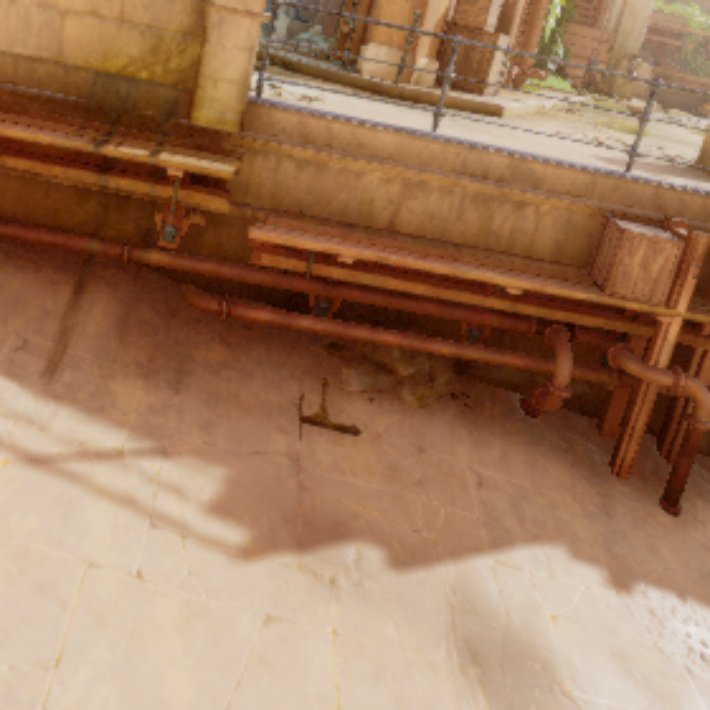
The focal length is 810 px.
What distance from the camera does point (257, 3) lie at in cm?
692

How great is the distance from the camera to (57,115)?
23.5 feet

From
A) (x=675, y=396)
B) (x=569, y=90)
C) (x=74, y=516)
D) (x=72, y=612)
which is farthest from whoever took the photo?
(x=569, y=90)

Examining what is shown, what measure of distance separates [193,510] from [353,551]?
1.24 m

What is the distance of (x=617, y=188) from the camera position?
26.7 ft

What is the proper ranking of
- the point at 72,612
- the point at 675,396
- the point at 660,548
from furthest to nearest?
the point at 675,396 > the point at 660,548 > the point at 72,612

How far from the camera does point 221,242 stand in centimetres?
788

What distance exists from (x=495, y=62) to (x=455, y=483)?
7431 mm

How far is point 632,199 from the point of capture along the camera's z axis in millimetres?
8206

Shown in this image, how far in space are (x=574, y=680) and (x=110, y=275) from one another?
5056mm

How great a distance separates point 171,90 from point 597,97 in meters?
14.1

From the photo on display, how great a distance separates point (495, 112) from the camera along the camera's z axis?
11.1 m

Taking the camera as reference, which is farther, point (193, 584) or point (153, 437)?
point (153, 437)

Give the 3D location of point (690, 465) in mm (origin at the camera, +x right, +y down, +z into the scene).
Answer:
(3225, 974, 8374)

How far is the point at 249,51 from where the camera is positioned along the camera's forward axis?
7.11 metres

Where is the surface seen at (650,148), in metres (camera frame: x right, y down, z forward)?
(4.30, -3.06, 11.70)

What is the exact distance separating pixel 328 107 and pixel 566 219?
2.69 m

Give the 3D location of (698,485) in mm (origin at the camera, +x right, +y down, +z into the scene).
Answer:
(3551, 1255, 9063)

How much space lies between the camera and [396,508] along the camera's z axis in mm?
7071

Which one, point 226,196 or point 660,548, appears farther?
point 660,548

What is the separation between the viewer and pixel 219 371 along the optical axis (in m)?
7.54

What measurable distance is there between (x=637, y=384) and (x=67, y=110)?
6113 millimetres

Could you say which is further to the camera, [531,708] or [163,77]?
[163,77]
